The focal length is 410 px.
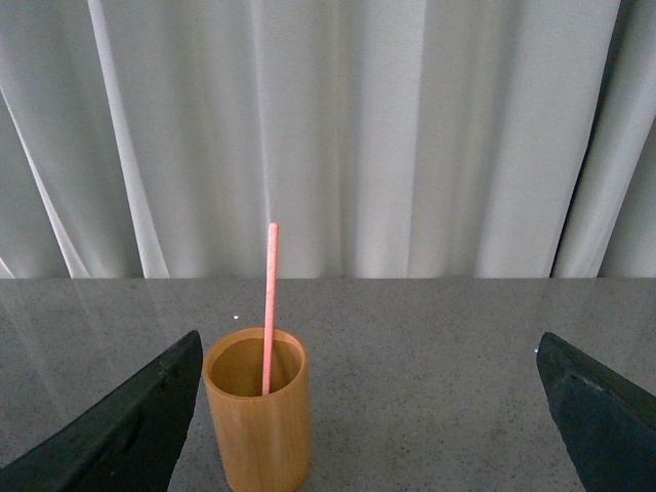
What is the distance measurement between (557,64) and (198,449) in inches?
23.39

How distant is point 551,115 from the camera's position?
1.726 feet

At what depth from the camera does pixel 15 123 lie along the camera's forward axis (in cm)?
51.0

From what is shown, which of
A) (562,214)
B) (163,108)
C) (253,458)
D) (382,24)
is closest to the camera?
(253,458)

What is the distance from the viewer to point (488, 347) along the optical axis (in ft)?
1.667

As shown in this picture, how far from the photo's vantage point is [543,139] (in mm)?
542

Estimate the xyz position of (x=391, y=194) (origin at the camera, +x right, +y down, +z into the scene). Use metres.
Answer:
(0.089, -0.081, 0.580)

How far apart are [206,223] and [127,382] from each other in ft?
1.874

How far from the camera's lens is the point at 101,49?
0.462 m

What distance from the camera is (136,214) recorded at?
589 millimetres

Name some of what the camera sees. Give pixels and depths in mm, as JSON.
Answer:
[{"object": "holder", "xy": [258, 424], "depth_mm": 297}]

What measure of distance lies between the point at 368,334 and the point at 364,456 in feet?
0.567

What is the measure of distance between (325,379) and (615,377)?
16.17 inches

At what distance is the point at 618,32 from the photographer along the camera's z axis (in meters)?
0.499

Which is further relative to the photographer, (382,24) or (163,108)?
(163,108)

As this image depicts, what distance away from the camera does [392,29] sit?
47.8 centimetres

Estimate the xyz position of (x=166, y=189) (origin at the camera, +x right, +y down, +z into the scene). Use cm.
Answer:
(-22.8, -8.7, 57.3)

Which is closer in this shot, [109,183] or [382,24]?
[382,24]
